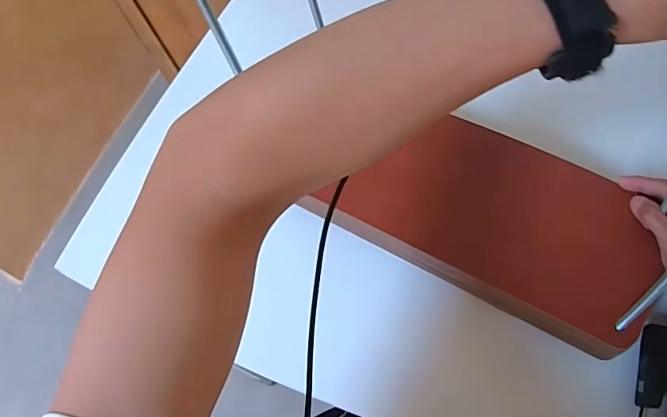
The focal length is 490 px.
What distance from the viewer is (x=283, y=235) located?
1.546 feet

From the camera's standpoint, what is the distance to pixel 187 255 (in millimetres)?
194

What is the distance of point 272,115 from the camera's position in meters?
0.208

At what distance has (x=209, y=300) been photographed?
0.195 metres

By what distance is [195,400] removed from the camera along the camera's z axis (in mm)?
190

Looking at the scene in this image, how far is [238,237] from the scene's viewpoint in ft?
0.698

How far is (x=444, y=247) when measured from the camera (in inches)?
16.64

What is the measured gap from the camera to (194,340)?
0.615ft
